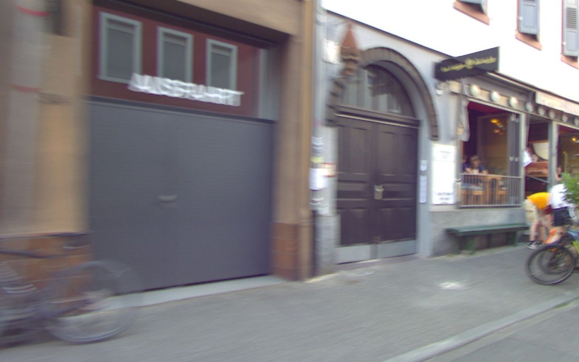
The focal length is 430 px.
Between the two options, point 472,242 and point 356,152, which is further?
point 472,242

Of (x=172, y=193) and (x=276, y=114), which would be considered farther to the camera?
(x=276, y=114)

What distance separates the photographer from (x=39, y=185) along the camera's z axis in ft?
14.7

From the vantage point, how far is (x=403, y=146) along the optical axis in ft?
26.5

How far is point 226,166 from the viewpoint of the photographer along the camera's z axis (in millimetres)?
6081

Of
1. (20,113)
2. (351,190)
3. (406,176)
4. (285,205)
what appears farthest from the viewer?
(406,176)

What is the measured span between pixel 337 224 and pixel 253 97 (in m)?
2.43

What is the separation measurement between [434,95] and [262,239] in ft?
14.2

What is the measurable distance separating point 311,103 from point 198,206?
7.13 feet

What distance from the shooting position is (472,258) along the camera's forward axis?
7.82 m

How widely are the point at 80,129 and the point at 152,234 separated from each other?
1.45 metres

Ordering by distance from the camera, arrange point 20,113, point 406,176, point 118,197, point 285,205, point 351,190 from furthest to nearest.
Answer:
1. point 406,176
2. point 351,190
3. point 285,205
4. point 118,197
5. point 20,113

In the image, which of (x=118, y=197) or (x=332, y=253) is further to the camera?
(x=332, y=253)

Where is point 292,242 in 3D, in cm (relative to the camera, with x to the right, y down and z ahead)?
(6, 84, 615)

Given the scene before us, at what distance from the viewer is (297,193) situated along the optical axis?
6.29m

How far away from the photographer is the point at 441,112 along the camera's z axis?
828 centimetres

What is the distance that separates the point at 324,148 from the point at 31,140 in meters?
3.70

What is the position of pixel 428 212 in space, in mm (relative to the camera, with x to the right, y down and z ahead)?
(2673, 588, 8152)

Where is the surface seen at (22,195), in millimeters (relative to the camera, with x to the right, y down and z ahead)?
(-2570, 143, 4425)

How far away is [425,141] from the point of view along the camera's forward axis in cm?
824

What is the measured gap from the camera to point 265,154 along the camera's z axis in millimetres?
6448

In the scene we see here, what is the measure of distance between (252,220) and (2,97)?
3.21 m

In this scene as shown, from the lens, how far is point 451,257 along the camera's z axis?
309 inches
